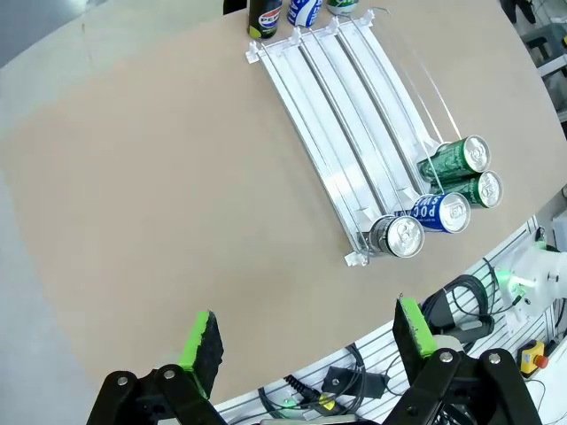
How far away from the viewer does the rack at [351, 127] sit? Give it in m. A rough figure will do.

0.49 meters

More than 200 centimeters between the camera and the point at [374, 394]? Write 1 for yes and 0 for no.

0

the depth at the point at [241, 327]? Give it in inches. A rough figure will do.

19 inches

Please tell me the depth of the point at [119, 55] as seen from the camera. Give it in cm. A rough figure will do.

128 centimeters

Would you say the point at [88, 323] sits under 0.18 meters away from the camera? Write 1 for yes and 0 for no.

0

